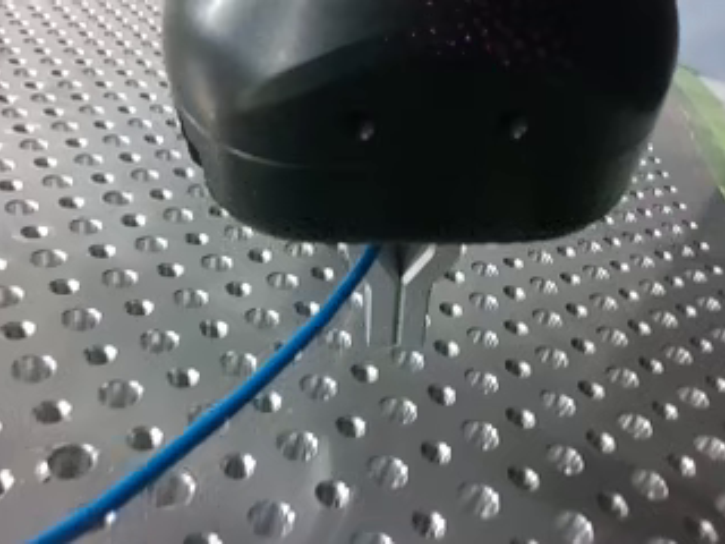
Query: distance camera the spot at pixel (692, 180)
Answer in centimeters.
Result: 36.0
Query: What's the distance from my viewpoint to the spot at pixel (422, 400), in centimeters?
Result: 16.8
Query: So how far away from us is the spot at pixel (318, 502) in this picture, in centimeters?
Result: 13.5
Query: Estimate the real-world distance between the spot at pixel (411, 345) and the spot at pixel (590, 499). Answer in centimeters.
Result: 5.8
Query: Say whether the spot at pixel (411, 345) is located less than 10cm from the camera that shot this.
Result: no
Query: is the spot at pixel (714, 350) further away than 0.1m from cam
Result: yes
